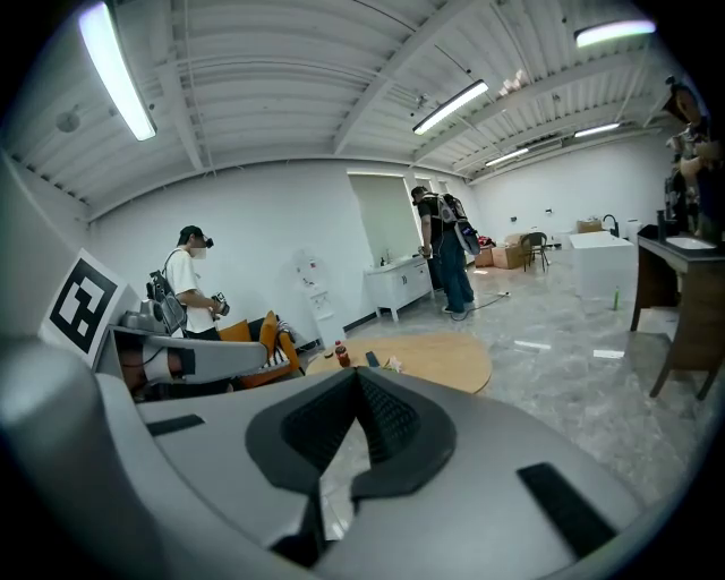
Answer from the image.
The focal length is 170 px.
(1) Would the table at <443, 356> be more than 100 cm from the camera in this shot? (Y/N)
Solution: N
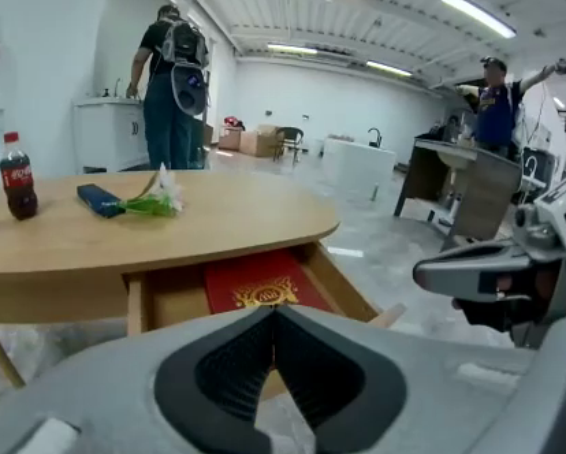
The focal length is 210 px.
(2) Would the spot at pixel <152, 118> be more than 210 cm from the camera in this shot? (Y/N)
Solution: N
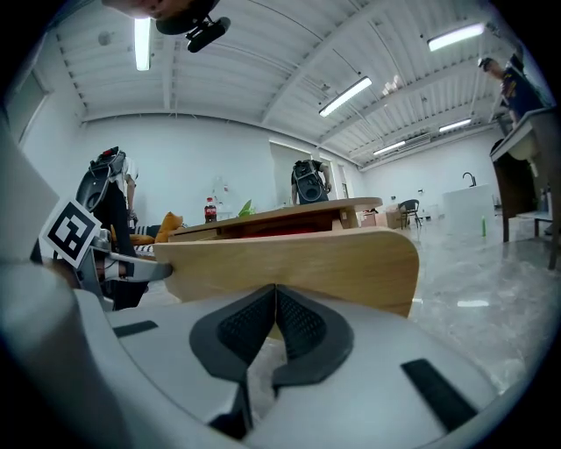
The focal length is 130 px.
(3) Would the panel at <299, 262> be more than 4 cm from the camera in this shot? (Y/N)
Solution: Y
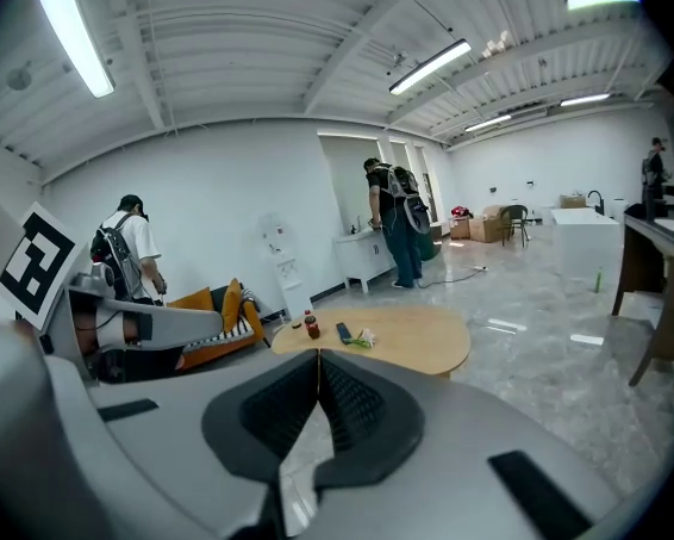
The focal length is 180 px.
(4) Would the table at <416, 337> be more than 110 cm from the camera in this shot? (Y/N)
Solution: N
